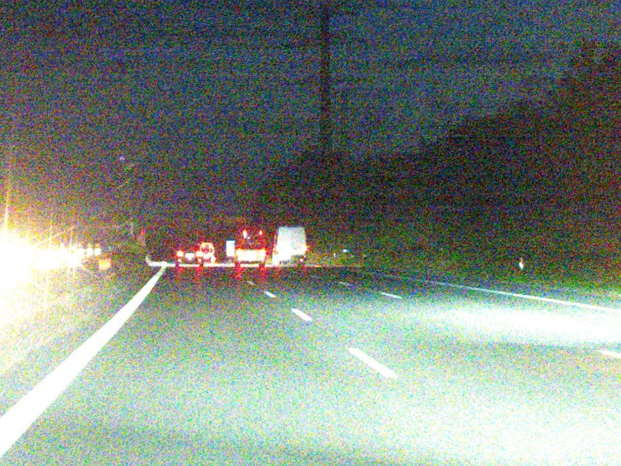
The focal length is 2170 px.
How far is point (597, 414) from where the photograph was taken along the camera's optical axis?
1894 centimetres

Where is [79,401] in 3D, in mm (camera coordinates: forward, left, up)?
(19870, 2120, -1532)

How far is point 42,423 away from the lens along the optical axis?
1748cm

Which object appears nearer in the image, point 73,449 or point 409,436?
point 73,449

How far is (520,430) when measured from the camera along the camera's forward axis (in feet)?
56.8

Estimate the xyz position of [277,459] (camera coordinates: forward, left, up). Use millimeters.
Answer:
(14947, 225, -1548)

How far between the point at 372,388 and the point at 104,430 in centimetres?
562

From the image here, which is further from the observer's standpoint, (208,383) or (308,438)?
(208,383)

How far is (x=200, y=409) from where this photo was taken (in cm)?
1905

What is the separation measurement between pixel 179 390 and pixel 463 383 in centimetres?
327

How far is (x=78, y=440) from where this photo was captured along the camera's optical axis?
52.4 ft

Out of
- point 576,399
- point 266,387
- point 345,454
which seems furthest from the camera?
point 266,387

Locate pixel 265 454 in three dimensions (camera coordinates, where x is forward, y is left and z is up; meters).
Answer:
(15.14, 0.31, -1.53)

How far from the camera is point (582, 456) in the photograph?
15.6 metres

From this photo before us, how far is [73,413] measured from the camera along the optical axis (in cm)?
1835

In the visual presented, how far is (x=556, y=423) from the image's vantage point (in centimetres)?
1805

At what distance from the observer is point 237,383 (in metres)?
22.5

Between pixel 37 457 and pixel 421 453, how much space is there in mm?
2780

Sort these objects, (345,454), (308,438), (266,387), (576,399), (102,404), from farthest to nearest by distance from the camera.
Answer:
(266,387) → (576,399) → (102,404) → (308,438) → (345,454)

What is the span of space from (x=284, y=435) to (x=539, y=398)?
4.76m

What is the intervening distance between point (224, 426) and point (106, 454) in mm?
2548

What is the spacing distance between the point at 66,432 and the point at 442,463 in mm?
3517
